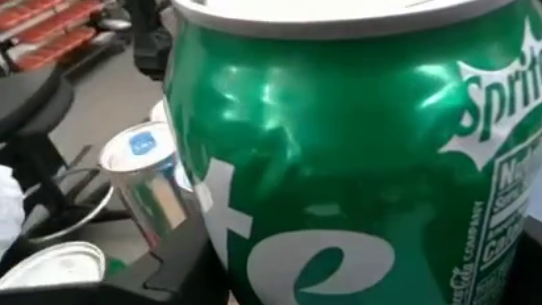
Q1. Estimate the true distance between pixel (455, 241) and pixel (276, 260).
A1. About 2.9 cm.

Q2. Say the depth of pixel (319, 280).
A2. About 6.8 cm.

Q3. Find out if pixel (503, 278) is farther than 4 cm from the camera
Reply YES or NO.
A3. YES.

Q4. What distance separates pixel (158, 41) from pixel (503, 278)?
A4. About 71.7 cm.

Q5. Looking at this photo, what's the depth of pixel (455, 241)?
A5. About 6.4 cm.

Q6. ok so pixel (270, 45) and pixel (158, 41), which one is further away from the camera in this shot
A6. Pixel (158, 41).

